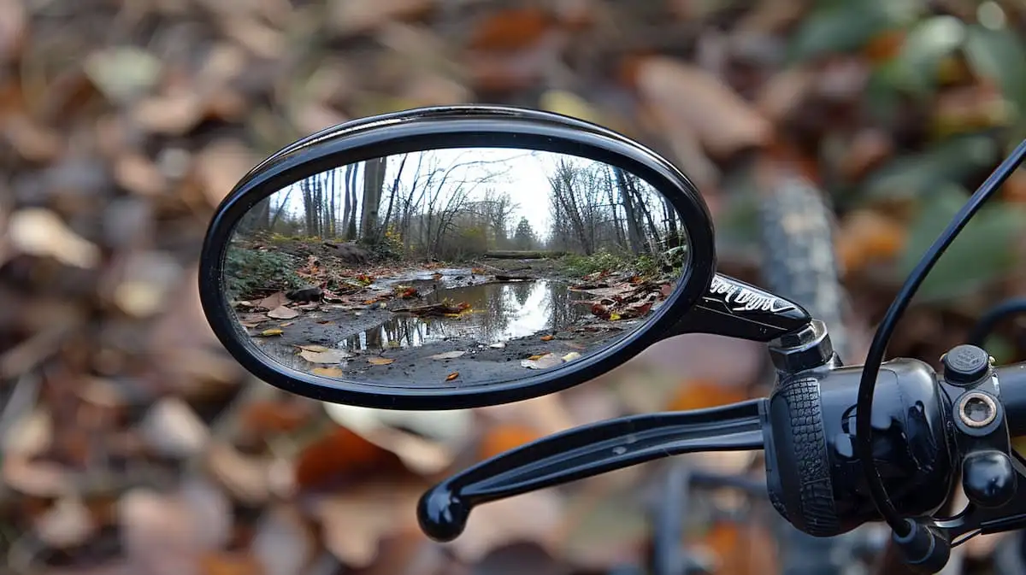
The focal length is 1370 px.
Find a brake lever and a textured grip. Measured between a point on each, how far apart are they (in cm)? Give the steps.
Brake lever: at (586, 457), depth ≈ 35.7 cm
Textured grip: at (801, 458), depth ≈ 32.8 cm
Offset in the image plane ≈ 5.0 cm
Depth offset = 35.7 - 32.8 = 2.9 cm
Total distance = √(offset in the image plane² + depth offset²) = √(5.0² + 2.9²) = 5.8 cm
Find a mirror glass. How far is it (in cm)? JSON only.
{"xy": [452, 266], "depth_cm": 33.3}
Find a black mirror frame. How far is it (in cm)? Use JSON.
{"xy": [425, 138], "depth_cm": 31.5}
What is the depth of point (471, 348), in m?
0.34
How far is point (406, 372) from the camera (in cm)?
34.7
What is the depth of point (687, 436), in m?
0.35
